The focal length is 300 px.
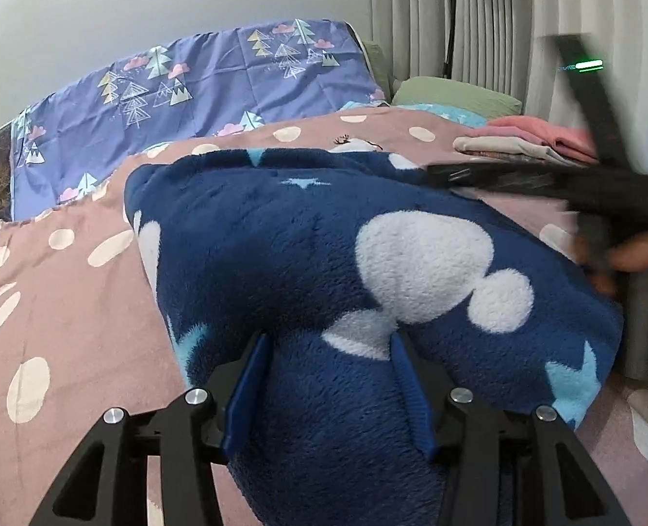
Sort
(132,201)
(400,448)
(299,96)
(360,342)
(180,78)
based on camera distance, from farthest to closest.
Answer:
(299,96) > (180,78) > (132,201) > (360,342) > (400,448)

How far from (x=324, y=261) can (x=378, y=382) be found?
53mm

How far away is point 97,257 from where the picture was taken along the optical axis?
0.928 ft

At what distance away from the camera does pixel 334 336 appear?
0.366 ft

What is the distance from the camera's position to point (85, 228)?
508 mm

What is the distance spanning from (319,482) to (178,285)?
100mm

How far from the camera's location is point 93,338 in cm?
18.7

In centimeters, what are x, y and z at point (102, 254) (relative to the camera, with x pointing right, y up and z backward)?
(-26.6, 1.1, -28.8)

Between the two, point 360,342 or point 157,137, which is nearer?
point 360,342

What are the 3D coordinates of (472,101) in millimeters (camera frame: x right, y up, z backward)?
(521, 575, -850)

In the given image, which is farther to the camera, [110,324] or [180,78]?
[180,78]

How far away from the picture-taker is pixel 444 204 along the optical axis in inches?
5.94

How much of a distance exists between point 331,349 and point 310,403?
2.2 centimetres

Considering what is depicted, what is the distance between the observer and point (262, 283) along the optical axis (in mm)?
119

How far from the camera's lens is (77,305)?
22.0 cm

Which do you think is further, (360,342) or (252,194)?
(252,194)

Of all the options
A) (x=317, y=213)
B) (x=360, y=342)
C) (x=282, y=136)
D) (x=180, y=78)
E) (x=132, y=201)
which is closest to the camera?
(x=360, y=342)

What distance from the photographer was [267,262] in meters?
0.12

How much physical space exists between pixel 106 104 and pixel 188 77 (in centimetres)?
31.1

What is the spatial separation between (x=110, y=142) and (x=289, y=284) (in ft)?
3.35

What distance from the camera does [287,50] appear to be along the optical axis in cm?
94.3

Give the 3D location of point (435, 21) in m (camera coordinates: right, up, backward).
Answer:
(0.488, 1.073, -0.928)

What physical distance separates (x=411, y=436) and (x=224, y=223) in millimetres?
119
